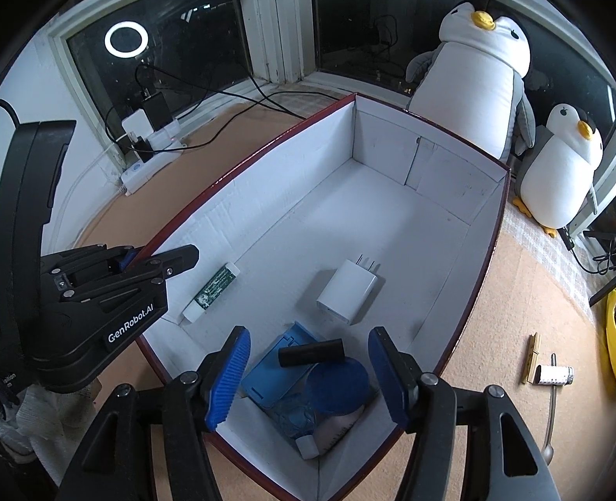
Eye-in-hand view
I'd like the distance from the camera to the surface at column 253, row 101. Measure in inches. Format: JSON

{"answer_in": 17.6}

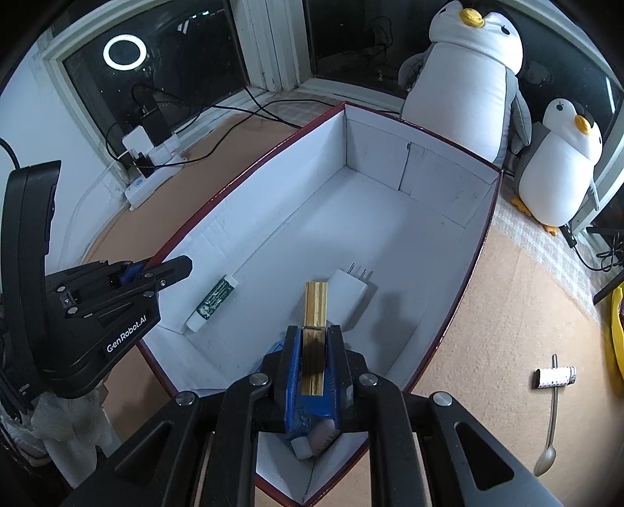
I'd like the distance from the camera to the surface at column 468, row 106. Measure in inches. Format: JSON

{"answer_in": 8.0}

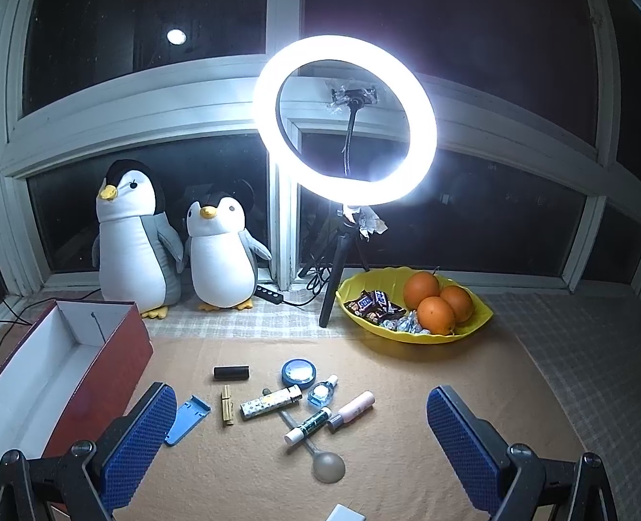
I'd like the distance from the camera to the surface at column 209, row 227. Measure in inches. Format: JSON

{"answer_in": 19.0}

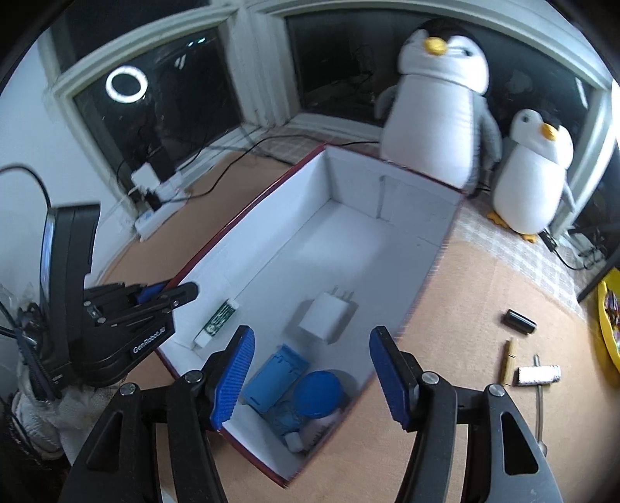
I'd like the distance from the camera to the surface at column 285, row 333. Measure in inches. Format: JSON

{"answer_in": 10.4}

